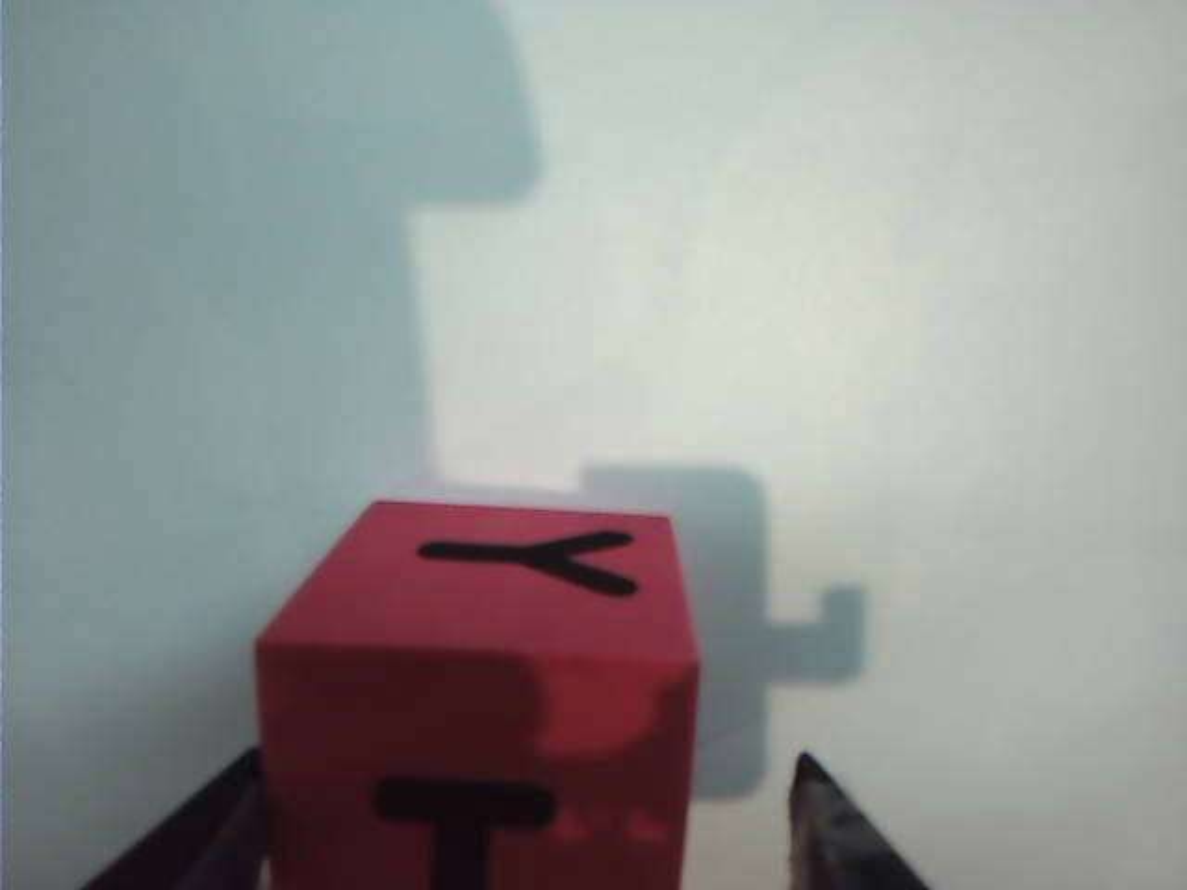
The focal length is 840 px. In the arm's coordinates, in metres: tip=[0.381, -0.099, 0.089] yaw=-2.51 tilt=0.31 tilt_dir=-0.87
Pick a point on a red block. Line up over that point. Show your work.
Red block: at (479, 668)
Where the gripper would land: (526, 784)
Offset right in the picture ≈ -0.005 m
Offset up in the picture ≈ 0.015 m
Picture right, in the arm's axes = (cos(yaw), sin(yaw)) = (cos(-2.51), sin(-2.51)) = (-0.807, -0.590)
Picture up, in the arm's axes = (-sin(yaw), cos(yaw)) = (0.590, -0.807)
Move = offset right × picture right + offset up × picture up = -0.005 × (-0.807, -0.590) + 0.015 × (0.590, -0.807) = (0.013, -0.009) m
New position = tip + move = (0.381, -0.099) + (0.013, -0.009) = (0.394, -0.108) m
Distance to move = √(0.013² + (-0.009)²) = 0.016 m
Lined up before the move (within 0.02 m)? 0.016 < 0.02, so yes
